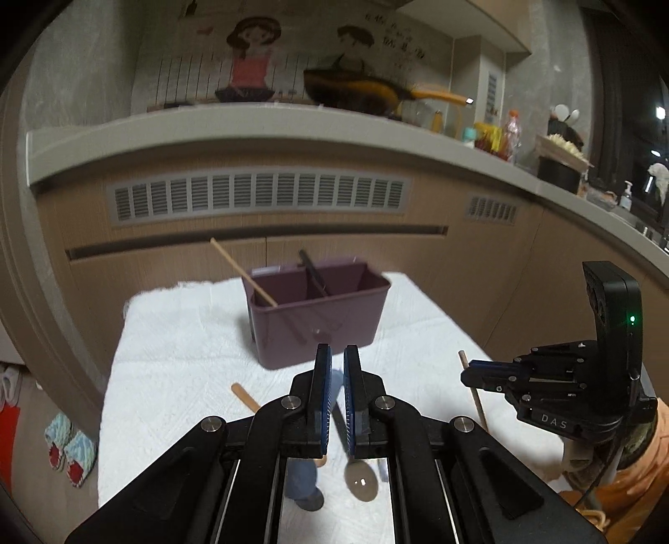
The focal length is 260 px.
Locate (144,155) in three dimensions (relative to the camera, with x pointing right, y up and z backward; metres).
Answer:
(-0.313, 0.209, -0.294)

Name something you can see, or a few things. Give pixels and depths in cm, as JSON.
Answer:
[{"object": "maroon utensil caddy", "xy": [317, 322], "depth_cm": 31.3}, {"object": "wooden stick", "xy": [242, 272], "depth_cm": 31.3}, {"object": "dark utensil", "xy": [311, 272], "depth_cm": 35.5}, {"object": "counter", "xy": [292, 121], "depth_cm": 34.1}]

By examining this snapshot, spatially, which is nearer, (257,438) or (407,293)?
(257,438)

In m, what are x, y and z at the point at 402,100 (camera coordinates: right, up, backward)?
(0.194, 0.528, -0.590)

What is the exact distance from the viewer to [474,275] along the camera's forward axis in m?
0.742

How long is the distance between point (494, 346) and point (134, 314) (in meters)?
1.189

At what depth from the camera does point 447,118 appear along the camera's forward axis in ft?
3.200

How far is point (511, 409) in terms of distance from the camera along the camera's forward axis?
0.287m

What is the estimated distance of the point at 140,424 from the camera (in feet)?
0.675

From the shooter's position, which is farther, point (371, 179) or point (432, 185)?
point (432, 185)

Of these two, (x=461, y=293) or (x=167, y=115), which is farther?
(x=461, y=293)

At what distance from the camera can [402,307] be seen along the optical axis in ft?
1.592

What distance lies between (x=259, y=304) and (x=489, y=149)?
3.357 feet

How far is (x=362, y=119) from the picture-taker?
37.4 centimetres

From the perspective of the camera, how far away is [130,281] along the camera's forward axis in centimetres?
38.8

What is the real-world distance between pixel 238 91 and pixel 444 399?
1063mm

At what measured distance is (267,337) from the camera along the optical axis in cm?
29.3

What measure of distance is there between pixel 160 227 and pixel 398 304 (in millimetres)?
467
